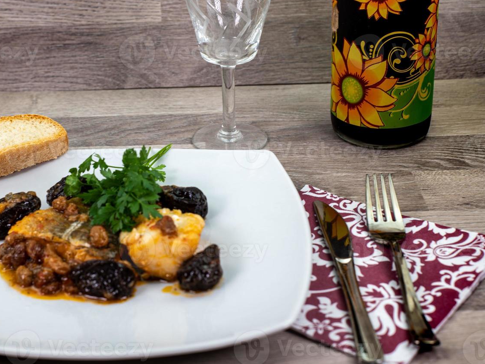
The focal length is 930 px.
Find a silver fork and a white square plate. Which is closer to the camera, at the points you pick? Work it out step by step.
Silver fork: at (394, 239), depth ≈ 63.2 cm
White square plate: at (134, 324), depth ≈ 56.0 cm
Depths: 56.0 < 63.2
Answer: white square plate
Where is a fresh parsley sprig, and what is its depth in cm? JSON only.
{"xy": [118, 187], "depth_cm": 64.9}
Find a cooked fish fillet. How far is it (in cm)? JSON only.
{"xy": [63, 233], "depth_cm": 62.7}
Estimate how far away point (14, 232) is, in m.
0.628
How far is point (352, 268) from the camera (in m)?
0.599
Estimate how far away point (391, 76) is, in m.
0.739
